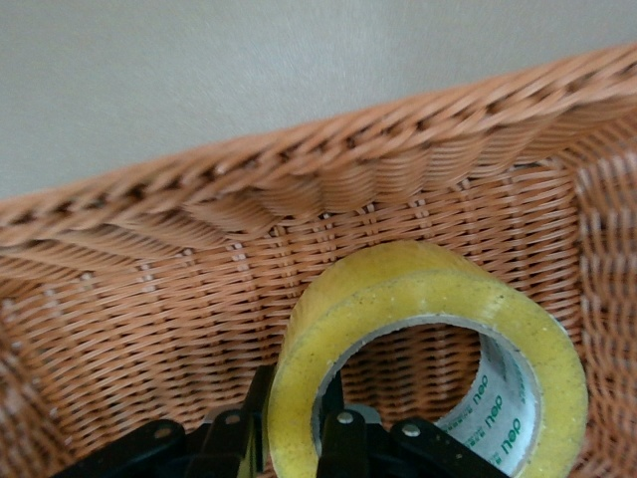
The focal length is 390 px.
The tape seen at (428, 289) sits 12 cm from the camera.
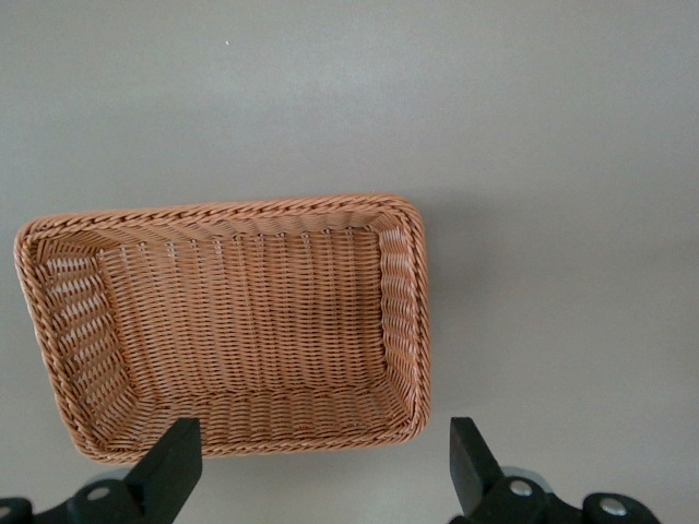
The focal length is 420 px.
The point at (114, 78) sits 37 cm from the camera.
